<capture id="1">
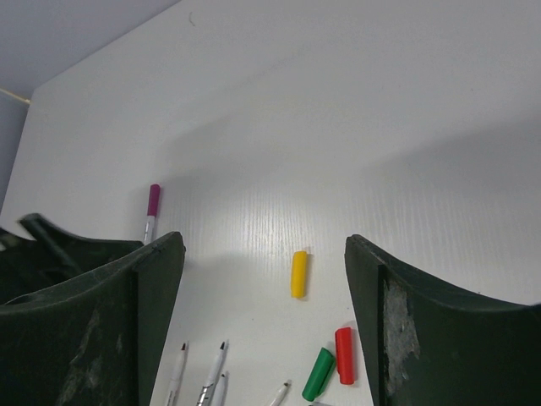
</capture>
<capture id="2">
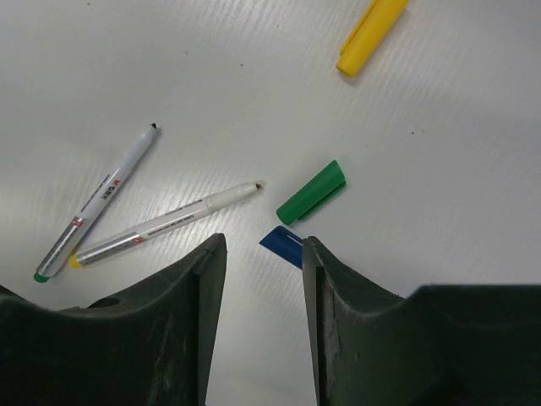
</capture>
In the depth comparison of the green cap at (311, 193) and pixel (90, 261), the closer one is the green cap at (311, 193).
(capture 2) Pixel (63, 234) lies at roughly 20.2 cm from the camera.
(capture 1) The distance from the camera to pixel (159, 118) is 48.0 cm.
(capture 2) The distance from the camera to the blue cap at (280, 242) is 18.0 cm.
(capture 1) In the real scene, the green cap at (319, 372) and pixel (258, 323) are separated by 7.3 cm, point to point.
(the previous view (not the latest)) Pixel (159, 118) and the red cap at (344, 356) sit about 39.6 cm from each other.
